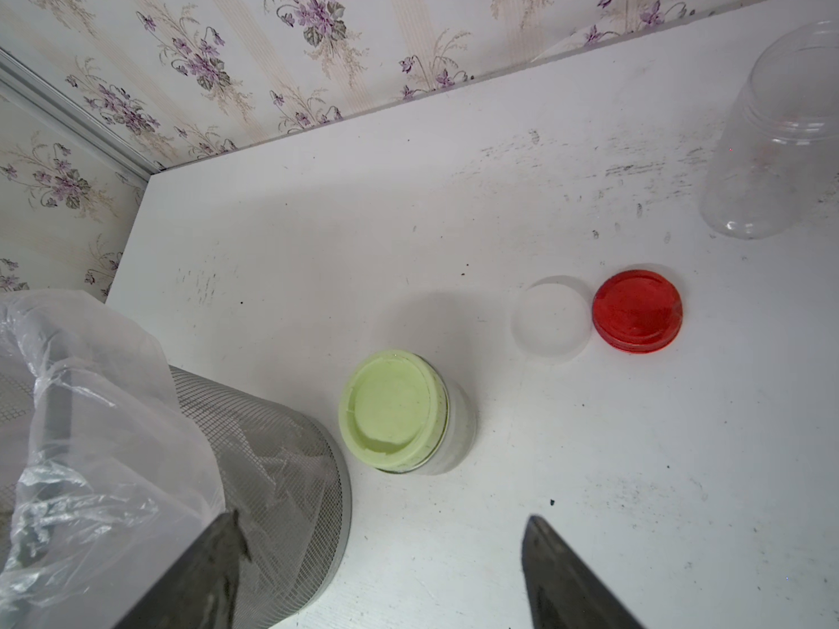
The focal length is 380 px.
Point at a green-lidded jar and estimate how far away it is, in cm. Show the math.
Location: (394, 408)
Opposite edges: (371, 465), (439, 374)
Apparent span = sqrt((439 - 371)**2 + (465 - 374)**2) = 114 px
Real span ~ 7.6 cm
Distance from the camera = focal length * real span / apparent span = 380 * 7.6 / 114 = 25.3 cm
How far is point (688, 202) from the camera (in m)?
0.33
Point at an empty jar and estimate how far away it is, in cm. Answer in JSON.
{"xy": [805, 118], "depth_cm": 21.1}
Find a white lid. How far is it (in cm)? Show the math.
Location: (550, 319)
Opposite edges: (552, 283), (552, 358)
Apparent span = 358 - 283 = 75 px
Real span ~ 6.4 cm
Distance from the camera = focal length * real span / apparent span = 380 * 6.4 / 75 = 32.4 cm
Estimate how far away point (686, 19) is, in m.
0.39
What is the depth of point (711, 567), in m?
0.25
